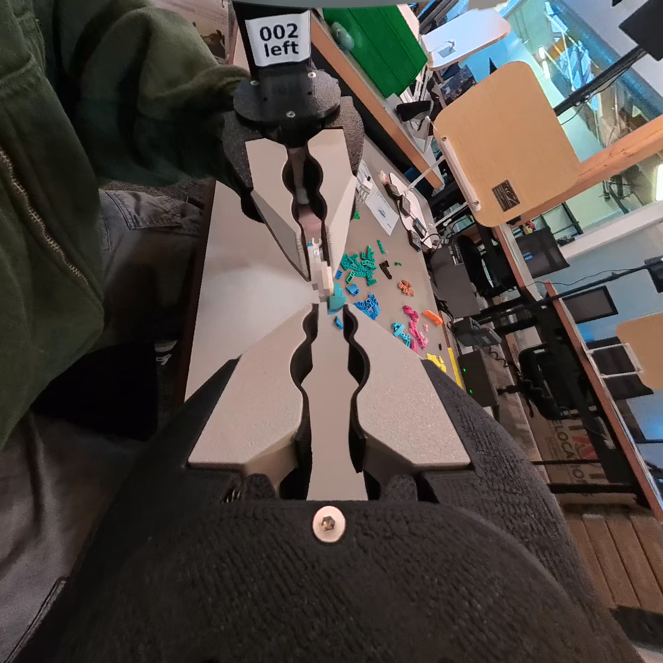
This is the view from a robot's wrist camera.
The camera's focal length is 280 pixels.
(1) Using depth, how far is pixel (80, 170) from pixel (311, 415)?
Solution: About 29.0 cm
(2) what depth is pixel (263, 555) at
Solution: About 4.6 cm
(3) pixel (80, 170) vs pixel (55, 104), which is further away
Solution: Pixel (80, 170)
(4) how much deeper in the frame is pixel (648, 646) than pixel (311, 415)
Solution: About 208.7 cm
(5) How far do you reckon pixel (55, 104) is from pixel (648, 646)?
Solution: About 465.1 cm
(6) Tell me how far into the scene pixel (267, 63) sits, measured from the camera.
Solution: About 19.1 cm
(7) Range to pixel (50, 211)?
Solution: About 19.0 cm
